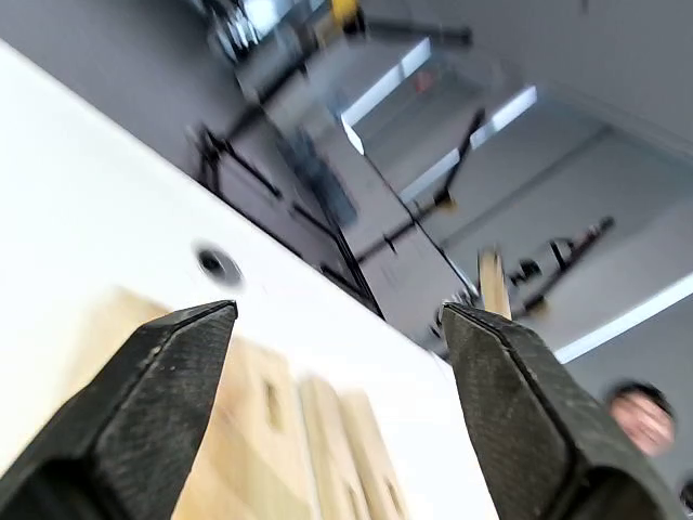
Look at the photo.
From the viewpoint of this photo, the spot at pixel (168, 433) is 6.5 centimeters away.
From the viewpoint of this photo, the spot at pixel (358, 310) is 59.2 centimeters away.
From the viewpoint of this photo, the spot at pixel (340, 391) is 37.0 centimeters away.
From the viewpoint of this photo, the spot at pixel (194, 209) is 35.7 centimeters away.
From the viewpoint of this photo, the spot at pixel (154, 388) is 6.1 centimeters away.
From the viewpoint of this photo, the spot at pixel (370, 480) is 27.5 centimeters away.
